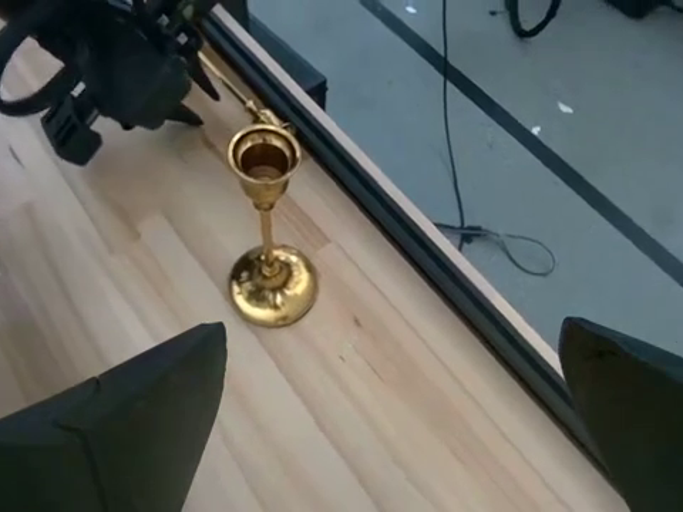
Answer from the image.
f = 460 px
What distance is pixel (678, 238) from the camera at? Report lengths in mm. 1436 mm
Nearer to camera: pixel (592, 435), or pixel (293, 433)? Pixel (592, 435)
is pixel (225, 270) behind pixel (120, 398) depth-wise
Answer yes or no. Yes
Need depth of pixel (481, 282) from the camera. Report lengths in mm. 352 mm
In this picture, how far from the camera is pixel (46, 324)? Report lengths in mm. 330 mm
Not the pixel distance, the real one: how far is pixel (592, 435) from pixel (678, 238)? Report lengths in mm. 1696 mm
